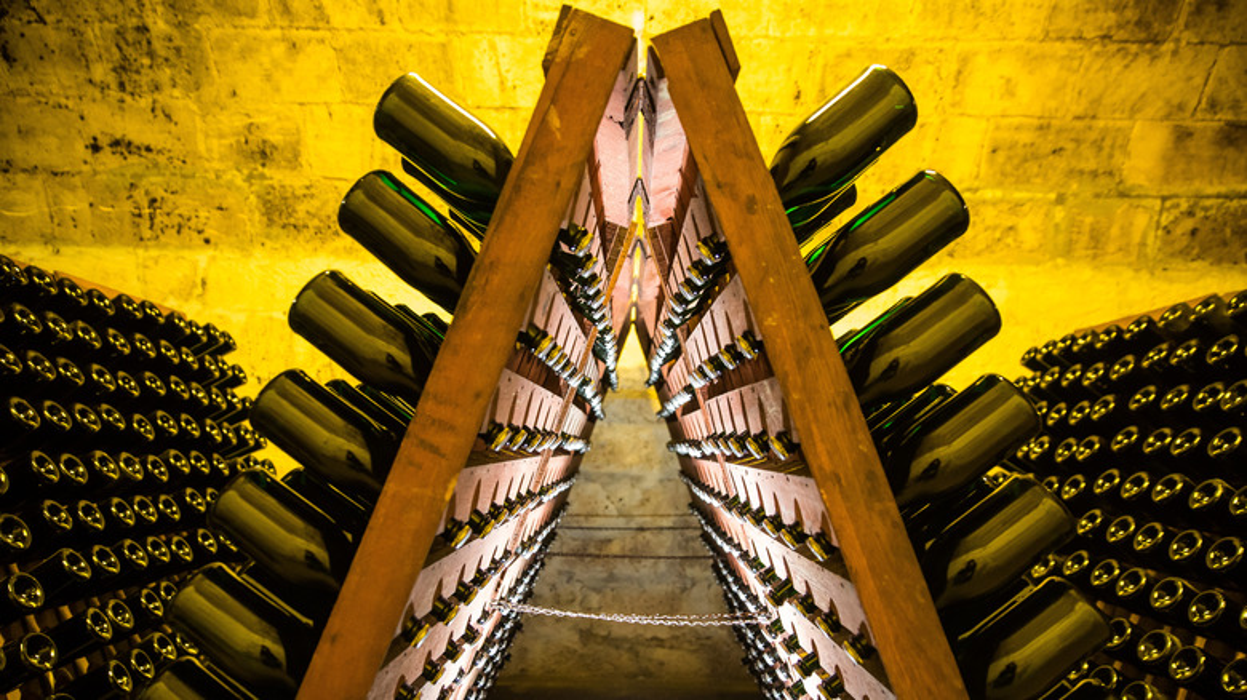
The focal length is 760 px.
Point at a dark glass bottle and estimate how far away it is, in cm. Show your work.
Location: (886, 242)
Opposite edges: (819, 293), (956, 190)
Apparent size = √((956 - 819)² + (293 - 190)²) = 171 px
Actual size ≈ 17.9 cm
Depth = focal length · actual size / apparent size = 760 · 17.9 / 171 = 79.6 cm
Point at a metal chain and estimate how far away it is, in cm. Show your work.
Location: (643, 617)
Opposite edges: (490, 604), (774, 617)
Apparent size = √((774 - 490)² + (617 - 604)²) = 284 px
Actual size ≈ 45.3 cm
Depth = focal length · actual size / apparent size = 760 · 45.3 / 284 = 121.2 cm
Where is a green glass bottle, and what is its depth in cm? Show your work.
Location: (841, 139)
Opposite edges: (780, 198), (902, 82)
Apparent size = √((902 - 780)² + (198 - 82)²) = 168 px
Actual size ≈ 17.5 cm
Depth = focal length · actual size / apparent size = 760 · 17.5 / 168 = 79.2 cm
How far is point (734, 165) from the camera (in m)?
0.726
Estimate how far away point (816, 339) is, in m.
0.689
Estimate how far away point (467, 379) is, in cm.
67.8
